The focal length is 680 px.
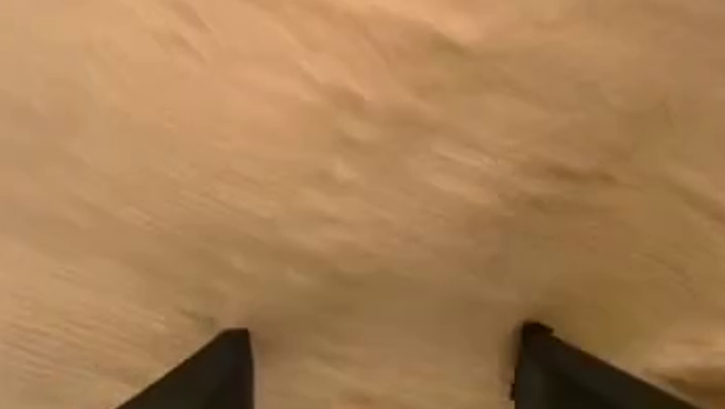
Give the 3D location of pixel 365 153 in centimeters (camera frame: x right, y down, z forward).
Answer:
(0.0, -0.9, 12.5)

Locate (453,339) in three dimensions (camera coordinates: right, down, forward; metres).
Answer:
(0.017, 0.025, 0.126)

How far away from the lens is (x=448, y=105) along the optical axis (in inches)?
4.88

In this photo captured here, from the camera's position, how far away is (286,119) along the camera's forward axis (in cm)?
12.6

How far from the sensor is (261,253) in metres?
0.127

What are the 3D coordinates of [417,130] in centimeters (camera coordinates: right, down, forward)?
(1.0, -1.3, 12.5)

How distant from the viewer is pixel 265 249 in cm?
12.6

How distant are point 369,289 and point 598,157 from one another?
48mm

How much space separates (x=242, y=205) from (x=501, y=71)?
0.174 feet

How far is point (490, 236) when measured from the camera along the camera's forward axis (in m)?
0.125

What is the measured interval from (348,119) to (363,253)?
2.5 cm

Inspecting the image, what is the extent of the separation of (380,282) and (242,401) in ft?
0.145

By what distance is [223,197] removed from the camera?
0.127 m

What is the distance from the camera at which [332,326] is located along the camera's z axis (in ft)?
0.409

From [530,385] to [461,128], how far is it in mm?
48

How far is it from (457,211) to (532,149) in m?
0.017

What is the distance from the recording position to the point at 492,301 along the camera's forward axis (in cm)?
12.7

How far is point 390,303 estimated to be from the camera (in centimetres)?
12.5
